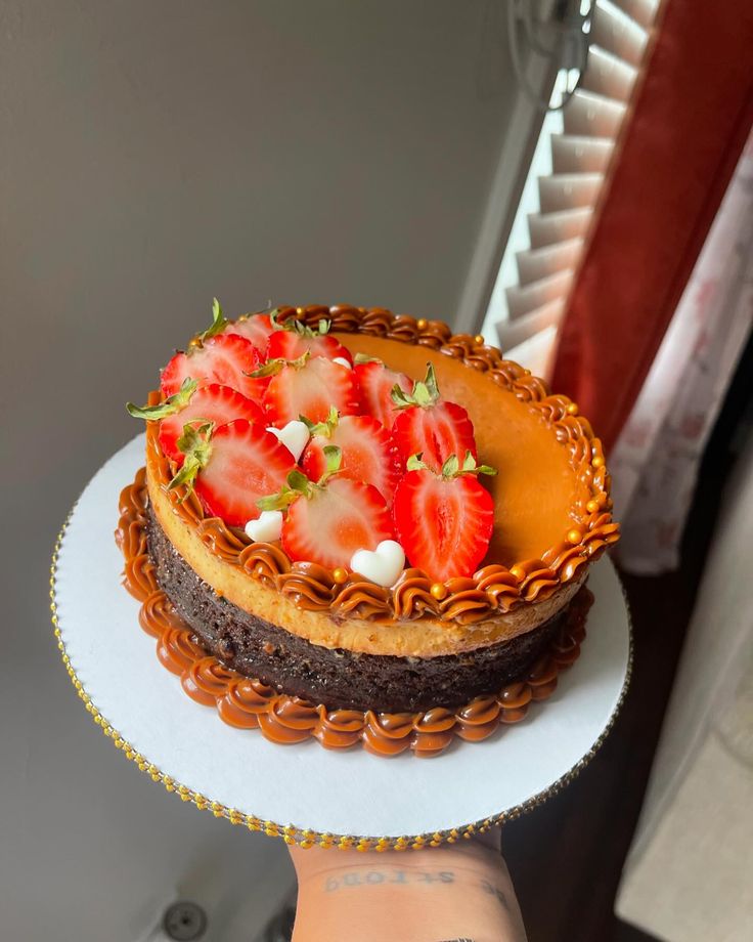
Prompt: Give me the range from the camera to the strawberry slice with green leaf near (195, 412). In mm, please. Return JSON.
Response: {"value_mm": 430}

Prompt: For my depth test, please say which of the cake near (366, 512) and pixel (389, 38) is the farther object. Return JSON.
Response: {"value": "pixel (389, 38)"}

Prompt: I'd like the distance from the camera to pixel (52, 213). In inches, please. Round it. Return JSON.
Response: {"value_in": 19}

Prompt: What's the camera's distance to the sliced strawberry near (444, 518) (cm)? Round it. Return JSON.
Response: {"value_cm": 42}

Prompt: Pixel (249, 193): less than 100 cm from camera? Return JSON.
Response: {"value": true}

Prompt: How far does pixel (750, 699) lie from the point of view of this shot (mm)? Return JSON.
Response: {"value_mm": 495}

